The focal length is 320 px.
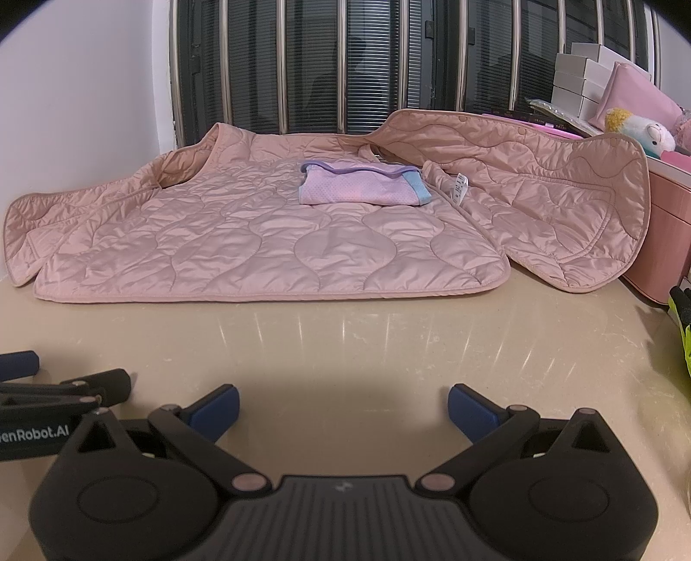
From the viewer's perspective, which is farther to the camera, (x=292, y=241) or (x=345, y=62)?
(x=345, y=62)

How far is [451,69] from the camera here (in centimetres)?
55.9

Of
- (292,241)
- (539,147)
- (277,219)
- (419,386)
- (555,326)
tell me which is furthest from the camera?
(539,147)

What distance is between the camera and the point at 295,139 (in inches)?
24.48

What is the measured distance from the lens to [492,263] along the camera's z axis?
0.248 metres

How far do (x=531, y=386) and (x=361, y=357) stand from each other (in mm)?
104

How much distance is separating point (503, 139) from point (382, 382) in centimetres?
46.7

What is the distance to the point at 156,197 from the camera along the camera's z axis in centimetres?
43.9

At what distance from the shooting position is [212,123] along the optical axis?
69.5 centimetres

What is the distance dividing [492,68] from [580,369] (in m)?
0.731

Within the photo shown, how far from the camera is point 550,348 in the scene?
187 mm

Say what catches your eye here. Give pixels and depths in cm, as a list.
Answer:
- small folded lilac garment (363,186): 36.5 cm

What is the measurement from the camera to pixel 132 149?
0.619 meters

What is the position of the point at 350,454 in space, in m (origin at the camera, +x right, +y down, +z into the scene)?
(0.002, 0.064, 0.136)

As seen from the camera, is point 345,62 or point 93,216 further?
point 345,62

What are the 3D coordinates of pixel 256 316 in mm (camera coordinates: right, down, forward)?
(-60, 2, 214)

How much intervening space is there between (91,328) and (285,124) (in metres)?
0.629

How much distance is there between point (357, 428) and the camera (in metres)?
0.147
